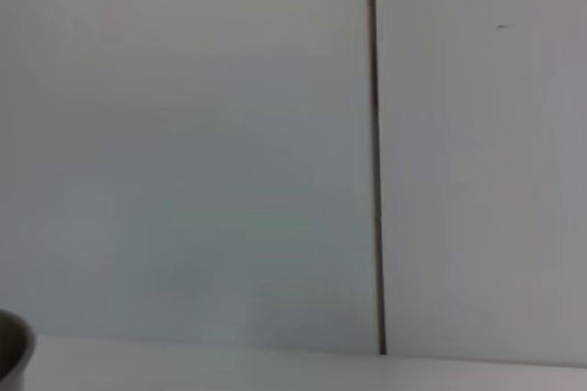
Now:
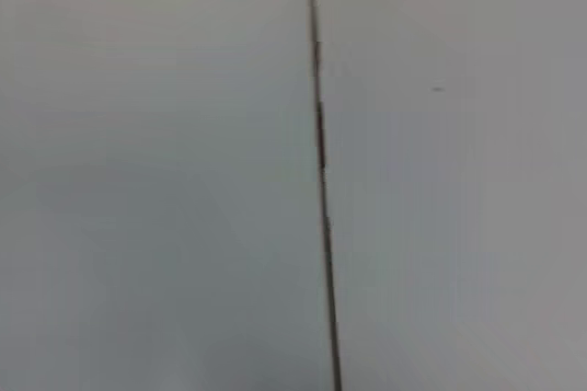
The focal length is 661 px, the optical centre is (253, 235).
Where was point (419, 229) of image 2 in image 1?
[475, 178]
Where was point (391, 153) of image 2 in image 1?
[448, 97]
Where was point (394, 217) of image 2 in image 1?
[448, 165]
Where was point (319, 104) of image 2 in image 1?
[372, 43]
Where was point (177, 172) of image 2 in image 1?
[226, 114]
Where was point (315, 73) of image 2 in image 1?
[370, 9]
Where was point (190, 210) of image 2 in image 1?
[237, 153]
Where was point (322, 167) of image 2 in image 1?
[373, 110]
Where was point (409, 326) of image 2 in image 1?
[458, 280]
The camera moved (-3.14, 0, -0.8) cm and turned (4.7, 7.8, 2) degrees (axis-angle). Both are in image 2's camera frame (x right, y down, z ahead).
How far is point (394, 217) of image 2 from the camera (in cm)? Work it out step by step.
In image 1: (448, 165)
Lens distortion: small
Corrected for the turn = (448, 165) rotated by (-4.7, -7.8, -2) degrees = (351, 216)
Disparity in x = 351 - 394 = -43 px
Pixels from centre = 351 - 253 = 98 px
Depth = (focal length * move right - pixels from centre * move ahead) / disparity = (661 * (-3.14) - 98 * (-0.8)) / (-43) = (-2075.54 - (-78.4)) / (-43) = -1997.14 / (-43) = 46.4 cm
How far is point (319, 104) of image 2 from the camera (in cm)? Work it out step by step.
In image 1: (372, 43)
Lens distortion: small
Corrected for the turn = (372, 43) rotated by (-4.7, -7.8, -2) degrees = (274, 101)
Disparity in x = 274 - 319 = -45 px
Pixels from centre = 274 - 253 = 21 px
Depth = (focal length * move right - pixels from centre * move ahead) / disparity = (661 * (-3.14) - 21 * (-0.8)) / (-45) = (-2075.54 - (-16.8)) / (-45) = -2058.74 / (-45) = 45.7 cm
